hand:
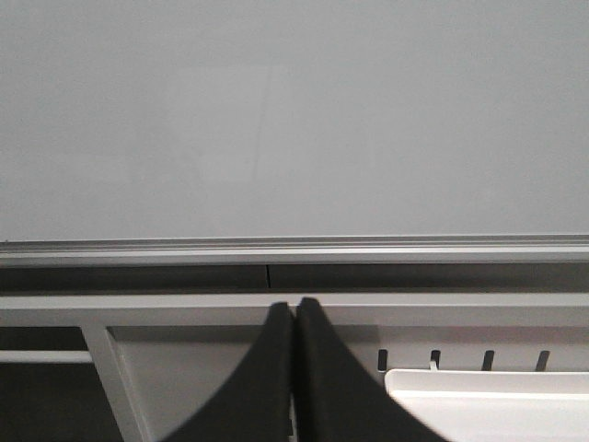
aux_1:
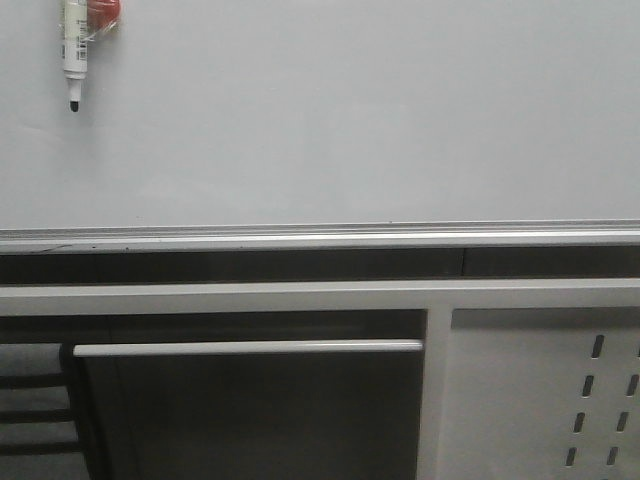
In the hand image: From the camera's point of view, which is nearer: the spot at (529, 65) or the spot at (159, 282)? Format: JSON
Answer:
{"result": "spot at (529, 65)"}
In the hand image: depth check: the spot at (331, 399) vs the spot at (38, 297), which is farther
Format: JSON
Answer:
{"result": "spot at (38, 297)"}
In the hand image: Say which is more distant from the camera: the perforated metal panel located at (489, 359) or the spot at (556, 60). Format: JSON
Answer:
{"result": "perforated metal panel located at (489, 359)"}
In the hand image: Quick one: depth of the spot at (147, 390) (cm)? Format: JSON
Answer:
{"result_cm": 38.7}
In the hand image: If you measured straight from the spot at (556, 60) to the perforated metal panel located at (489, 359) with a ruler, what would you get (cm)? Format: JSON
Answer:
{"result_cm": 23.0}
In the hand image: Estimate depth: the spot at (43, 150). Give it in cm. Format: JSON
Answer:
{"result_cm": 28.5}
